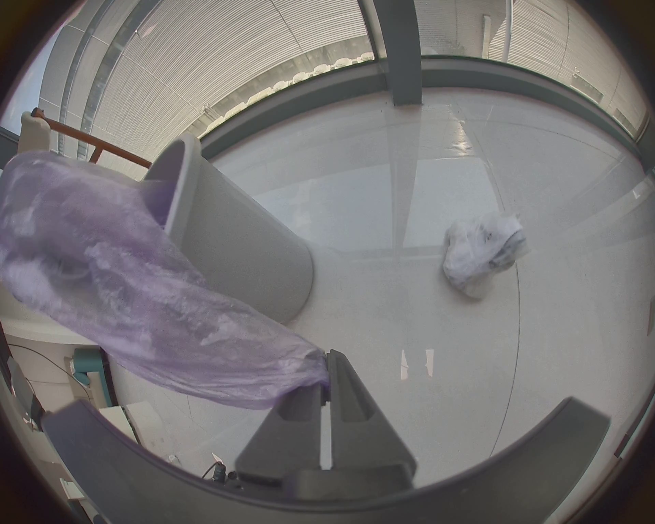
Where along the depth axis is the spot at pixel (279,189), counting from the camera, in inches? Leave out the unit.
13.9

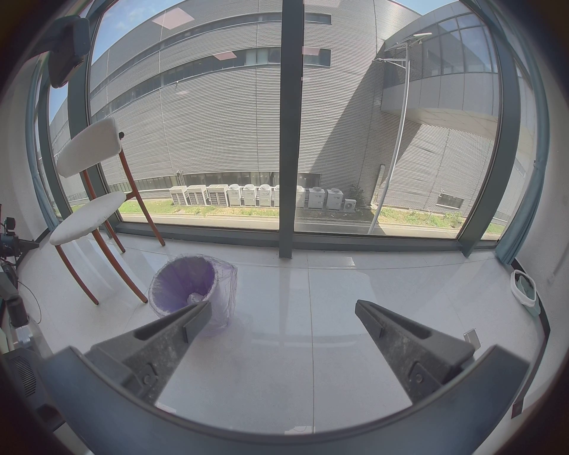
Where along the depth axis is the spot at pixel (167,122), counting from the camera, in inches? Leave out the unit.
21.3

